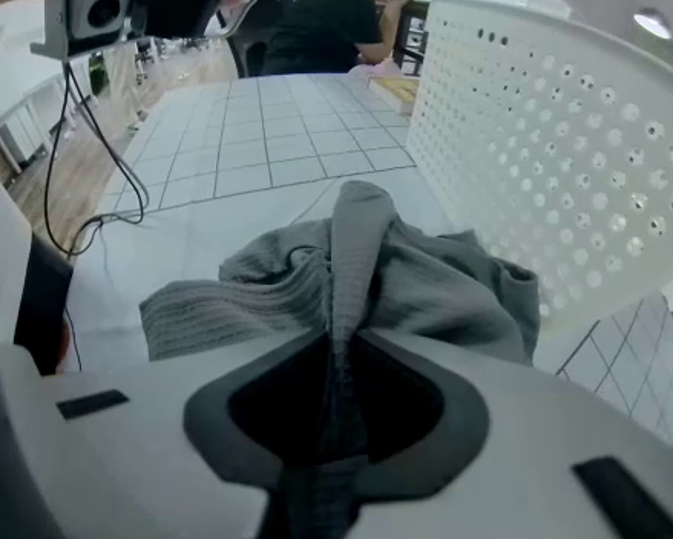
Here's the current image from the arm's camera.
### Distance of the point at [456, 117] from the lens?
6.9 inches

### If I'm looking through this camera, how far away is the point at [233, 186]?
9.5 inches

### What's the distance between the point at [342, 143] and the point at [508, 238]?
9.8 inches

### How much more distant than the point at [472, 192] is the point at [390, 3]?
12.3 inches

